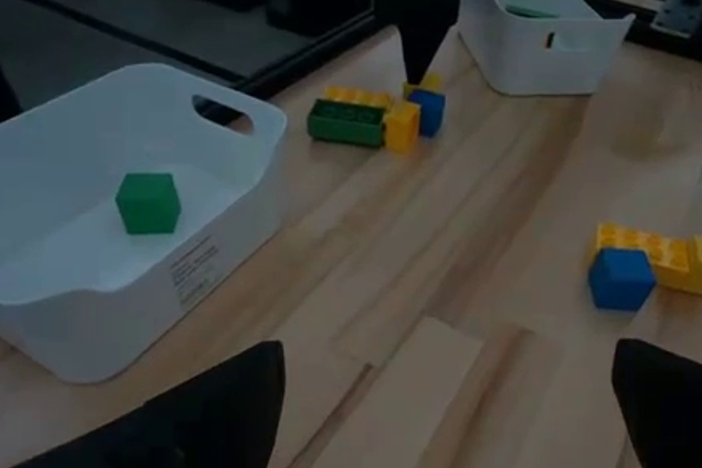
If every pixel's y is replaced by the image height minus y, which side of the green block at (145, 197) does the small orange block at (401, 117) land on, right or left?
Right.
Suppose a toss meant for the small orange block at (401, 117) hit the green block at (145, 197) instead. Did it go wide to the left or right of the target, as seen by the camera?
Left.
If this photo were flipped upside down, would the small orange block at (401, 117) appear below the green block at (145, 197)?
Yes.
